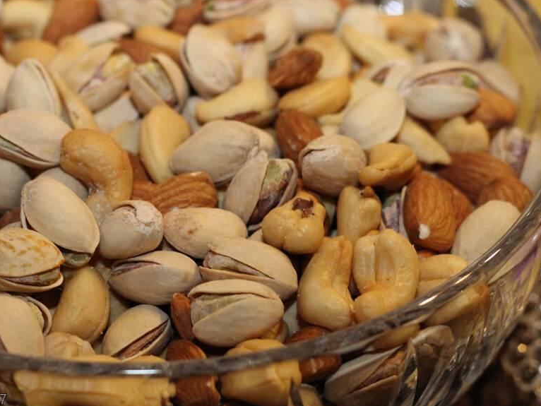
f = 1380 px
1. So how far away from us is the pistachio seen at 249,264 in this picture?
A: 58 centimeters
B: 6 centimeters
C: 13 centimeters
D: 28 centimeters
D: 28 centimeters
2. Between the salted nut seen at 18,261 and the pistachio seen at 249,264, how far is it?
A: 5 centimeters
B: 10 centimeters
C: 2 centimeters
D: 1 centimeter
A: 5 centimeters
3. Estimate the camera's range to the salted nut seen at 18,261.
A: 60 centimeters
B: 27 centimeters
B: 27 centimeters
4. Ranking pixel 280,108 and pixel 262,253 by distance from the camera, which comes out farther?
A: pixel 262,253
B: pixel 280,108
B: pixel 280,108
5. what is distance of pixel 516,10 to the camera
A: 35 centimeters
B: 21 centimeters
A: 35 centimeters
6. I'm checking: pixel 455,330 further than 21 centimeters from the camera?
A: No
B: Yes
B: Yes
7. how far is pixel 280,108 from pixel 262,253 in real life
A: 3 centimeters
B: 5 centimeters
B: 5 centimeters
